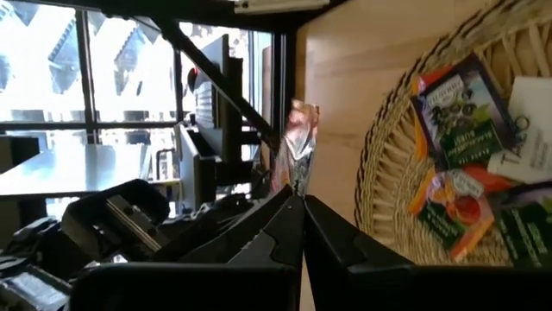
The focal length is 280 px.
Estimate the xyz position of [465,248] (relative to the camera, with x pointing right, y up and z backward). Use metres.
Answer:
(0.149, -0.072, -0.221)

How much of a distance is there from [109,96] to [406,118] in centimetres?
326.2

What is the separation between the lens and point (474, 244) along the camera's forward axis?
21.4cm

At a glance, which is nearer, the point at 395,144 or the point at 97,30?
the point at 395,144

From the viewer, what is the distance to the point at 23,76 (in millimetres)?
2668

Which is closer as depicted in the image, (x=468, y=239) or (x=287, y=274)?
(x=287, y=274)

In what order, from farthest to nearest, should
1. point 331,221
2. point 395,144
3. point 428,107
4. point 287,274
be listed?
point 395,144, point 428,107, point 331,221, point 287,274

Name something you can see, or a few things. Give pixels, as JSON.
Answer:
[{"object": "orange-edged sachet", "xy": [295, 143]}]

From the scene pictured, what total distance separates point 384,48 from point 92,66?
128.63 inches

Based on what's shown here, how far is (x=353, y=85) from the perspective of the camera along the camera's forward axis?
0.361 meters

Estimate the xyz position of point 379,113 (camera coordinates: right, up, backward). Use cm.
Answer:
(11.2, 5.0, -31.1)

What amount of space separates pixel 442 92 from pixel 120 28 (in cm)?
331.1

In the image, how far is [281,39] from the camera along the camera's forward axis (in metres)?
0.536

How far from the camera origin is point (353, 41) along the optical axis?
1.177 ft

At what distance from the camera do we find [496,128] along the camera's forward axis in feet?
0.639

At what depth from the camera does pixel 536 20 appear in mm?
175

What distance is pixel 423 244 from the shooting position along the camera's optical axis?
0.859ft

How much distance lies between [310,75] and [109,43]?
10.028 feet
